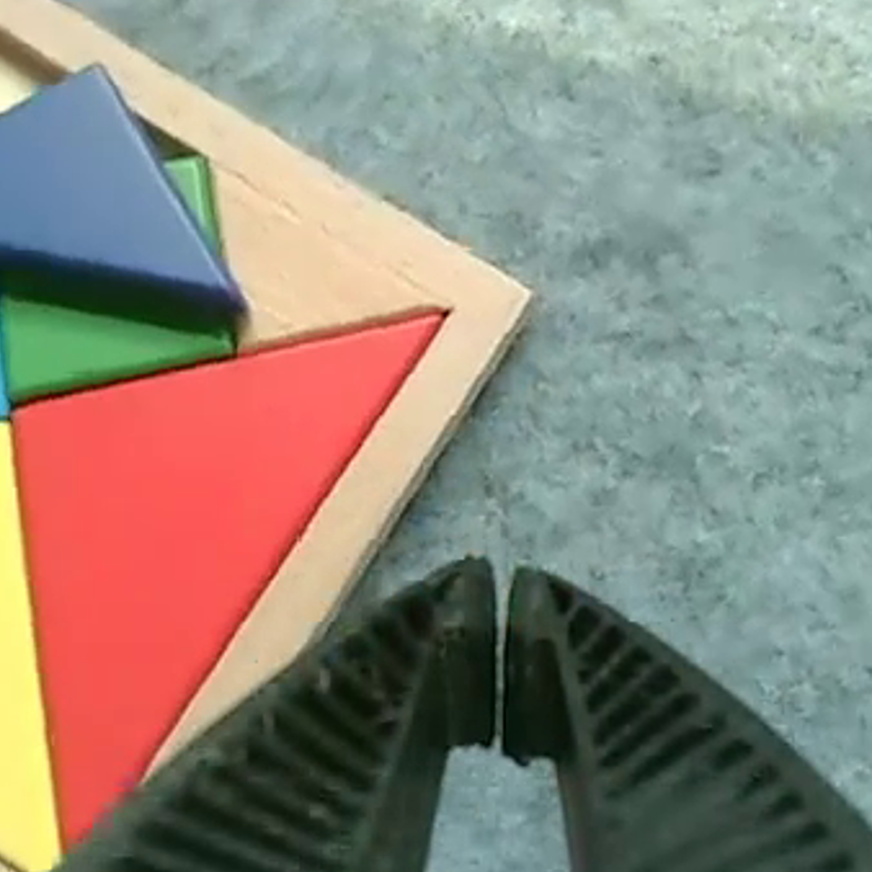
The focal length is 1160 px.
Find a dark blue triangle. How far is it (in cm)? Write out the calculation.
Location: (58, 187)
Edges: (32, 263), (70, 76)
Apparent span = sqrt((70 - 32)**2 + (263 - 76)**2) = 191 px
Real span ~ 3.2 cm
Distance from the camera = focal length * real span / apparent span = 1160 * 3.2 / 191 = 19.4 cm
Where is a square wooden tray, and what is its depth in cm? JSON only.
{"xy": [326, 259], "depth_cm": 18.8}
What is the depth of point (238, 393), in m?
0.181
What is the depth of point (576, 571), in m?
0.185
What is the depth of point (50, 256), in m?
0.177
